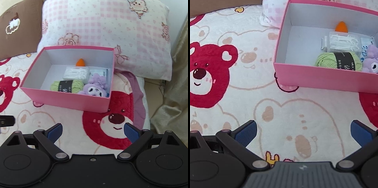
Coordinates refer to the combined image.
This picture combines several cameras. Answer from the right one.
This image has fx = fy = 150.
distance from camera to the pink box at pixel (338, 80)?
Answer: 29.2 centimeters
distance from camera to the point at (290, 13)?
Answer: 37.4 centimeters
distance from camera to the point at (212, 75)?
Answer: 39.3 centimeters
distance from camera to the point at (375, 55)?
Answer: 30.1 centimeters
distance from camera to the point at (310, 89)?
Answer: 35.6 centimeters
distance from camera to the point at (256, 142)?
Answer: 31.6 centimeters
